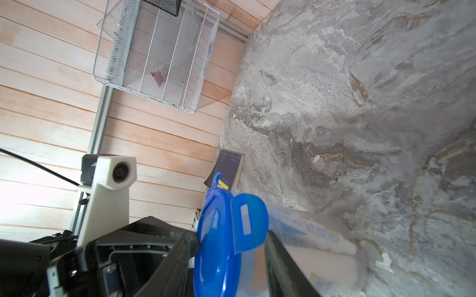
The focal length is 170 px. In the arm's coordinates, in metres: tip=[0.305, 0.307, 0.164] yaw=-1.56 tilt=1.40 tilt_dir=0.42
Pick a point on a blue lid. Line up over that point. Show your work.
Blue lid: at (232, 230)
Spot straight below the gripper: (243, 242)
Offset right in the image ≈ -0.007 m
Offset up in the image ≈ 0.008 m
Image right, in the arm's axes = (cos(yaw), sin(yaw)) = (cos(-1.56), sin(-1.56)) = (0.011, -1.000)
Image up, in the arm's axes = (-sin(yaw), cos(yaw)) = (1.000, 0.011)
Move = offset right × image right + offset up × image up = -0.007 × (0.011, -1.000) + 0.008 × (1.000, 0.011) = (0.008, 0.007) m
Target = tip + move = (0.305, 0.307) + (0.008, 0.007) = (0.313, 0.314) m
Length of the move = √(0.008² + 0.007²) = 0.011 m
Lined up before moving (within 0.02 m)? 0.011 < 0.02, so yes
